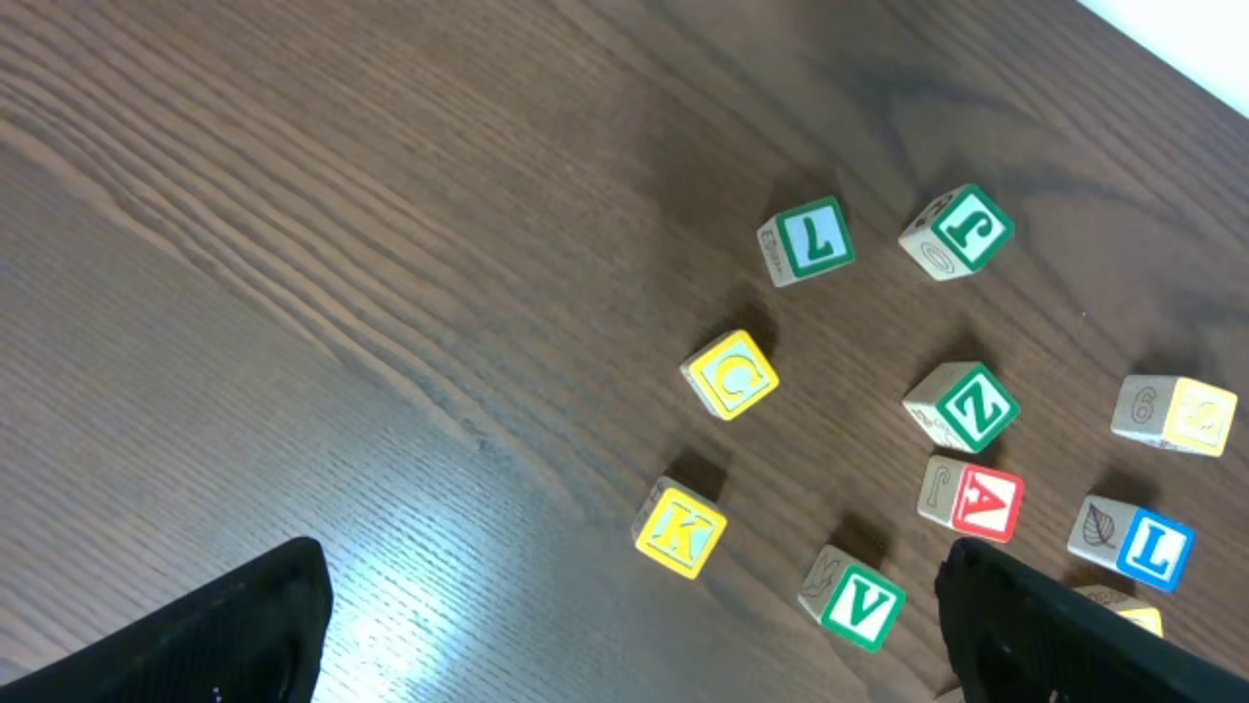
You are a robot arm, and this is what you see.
I'd like to know the width of the yellow-faced cube @ (730, 373). (Unit: cm)
~3 centimetres
To pick up the light-wood cube @ (805, 235), how wide is it across (cm)?
~4 centimetres
Checking: how far is the yellow-faced cube @ (730, 373) from the light-wood cube @ (805, 235) (cm)?
~7 centimetres
What's the distance from my viewpoint to the yellow-faced cube @ (730, 373) (cm)?
~27 centimetres
